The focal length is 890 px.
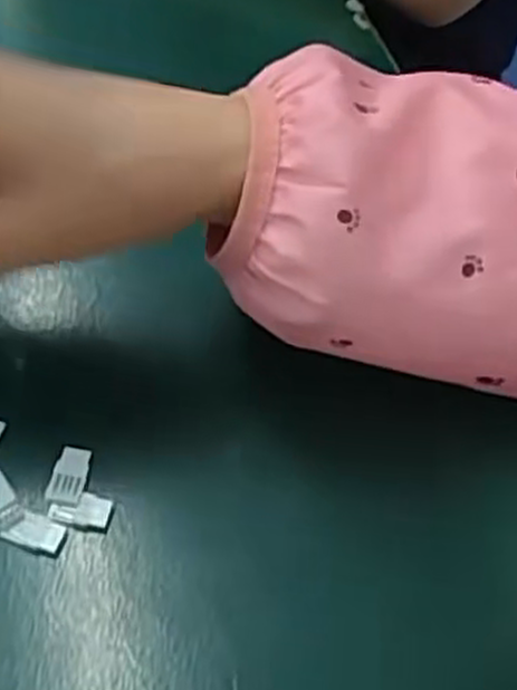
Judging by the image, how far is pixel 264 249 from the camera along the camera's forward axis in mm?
268

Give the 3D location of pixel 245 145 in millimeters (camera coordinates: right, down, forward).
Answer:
(-4, -60, 266)

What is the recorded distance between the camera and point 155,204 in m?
0.259

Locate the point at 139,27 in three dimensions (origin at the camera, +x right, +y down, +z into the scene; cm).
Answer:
(-7.7, -20.3, 55.5)

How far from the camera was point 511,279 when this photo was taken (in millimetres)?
281

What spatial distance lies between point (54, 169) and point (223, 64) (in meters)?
0.324

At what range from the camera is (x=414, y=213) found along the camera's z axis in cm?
26.7

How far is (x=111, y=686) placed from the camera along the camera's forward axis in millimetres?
267

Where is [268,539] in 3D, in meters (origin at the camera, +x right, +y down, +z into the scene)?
(0.003, 0.067, 0.312)

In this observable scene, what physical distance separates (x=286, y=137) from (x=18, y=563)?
0.159 meters

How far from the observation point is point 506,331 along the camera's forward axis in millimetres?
285

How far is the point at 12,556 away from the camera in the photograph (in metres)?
0.287

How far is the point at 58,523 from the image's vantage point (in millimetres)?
294

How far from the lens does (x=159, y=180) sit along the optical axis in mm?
255
